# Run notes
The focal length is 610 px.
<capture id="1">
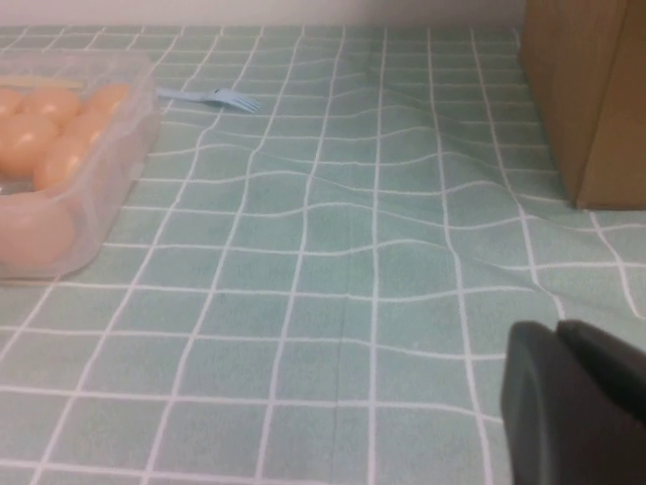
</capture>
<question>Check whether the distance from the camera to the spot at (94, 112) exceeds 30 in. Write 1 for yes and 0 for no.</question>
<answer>0</answer>
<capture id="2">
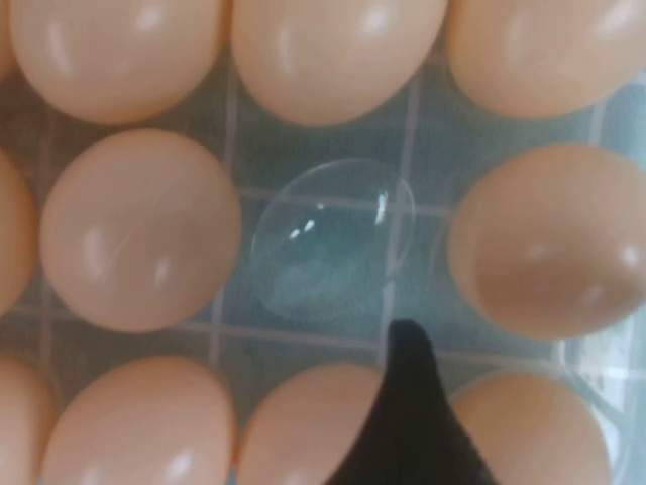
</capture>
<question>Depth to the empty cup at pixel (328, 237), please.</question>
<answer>6.9 in.</answer>
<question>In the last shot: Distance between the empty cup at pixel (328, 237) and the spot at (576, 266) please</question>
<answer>2.7 in.</answer>
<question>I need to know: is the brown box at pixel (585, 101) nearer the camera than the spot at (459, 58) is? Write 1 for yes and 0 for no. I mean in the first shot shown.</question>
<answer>1</answer>
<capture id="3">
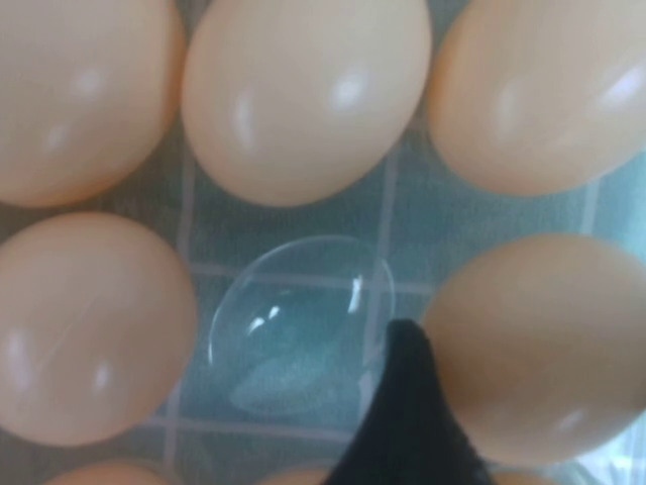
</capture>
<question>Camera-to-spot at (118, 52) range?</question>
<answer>4.2 in.</answer>
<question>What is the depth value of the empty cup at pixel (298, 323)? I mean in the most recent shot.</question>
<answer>6.2 in.</answer>
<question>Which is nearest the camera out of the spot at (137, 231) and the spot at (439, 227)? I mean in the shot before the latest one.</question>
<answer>The spot at (137, 231).</answer>
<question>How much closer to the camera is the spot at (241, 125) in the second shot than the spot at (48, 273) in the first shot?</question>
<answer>7.6 in.</answer>
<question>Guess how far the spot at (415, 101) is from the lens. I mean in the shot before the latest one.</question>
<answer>6.7 in.</answer>
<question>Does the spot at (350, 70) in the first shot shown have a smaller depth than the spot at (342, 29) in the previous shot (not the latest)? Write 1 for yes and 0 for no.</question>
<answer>0</answer>
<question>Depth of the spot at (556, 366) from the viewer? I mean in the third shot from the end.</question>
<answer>3.7 in.</answer>
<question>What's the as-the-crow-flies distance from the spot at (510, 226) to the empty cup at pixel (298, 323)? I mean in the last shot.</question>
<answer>2.3 in.</answer>
